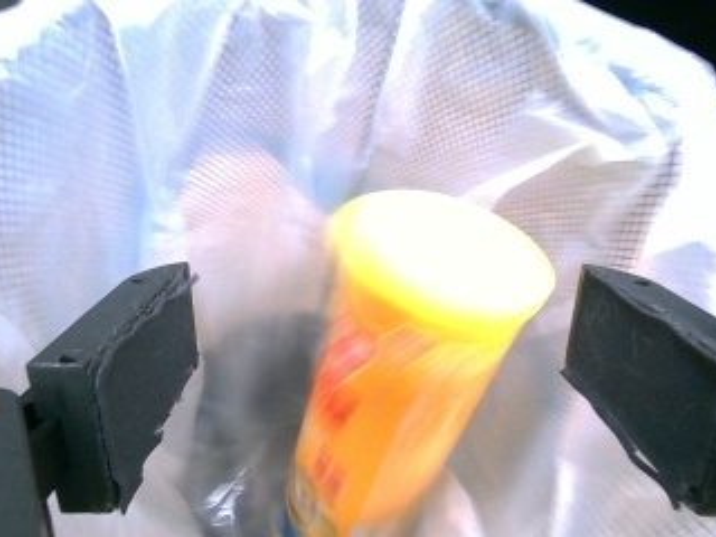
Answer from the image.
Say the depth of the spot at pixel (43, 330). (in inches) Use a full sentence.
From where the picture was taken, the spot at pixel (43, 330) is about 5.7 inches away.
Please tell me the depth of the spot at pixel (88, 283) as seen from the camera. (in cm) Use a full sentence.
Looking through the camera, the spot at pixel (88, 283) is about 16.7 centimetres away.
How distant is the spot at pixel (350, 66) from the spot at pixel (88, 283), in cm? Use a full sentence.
The spot at pixel (88, 283) and the spot at pixel (350, 66) sit about 12.7 centimetres from each other.
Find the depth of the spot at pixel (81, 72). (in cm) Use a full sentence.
The camera sees the spot at pixel (81, 72) at a depth of 14.2 centimetres.
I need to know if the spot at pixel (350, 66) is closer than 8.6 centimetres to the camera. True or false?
false
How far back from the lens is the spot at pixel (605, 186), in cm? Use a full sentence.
Along the camera's viewing axis, the spot at pixel (605, 186) is 17.2 centimetres out.
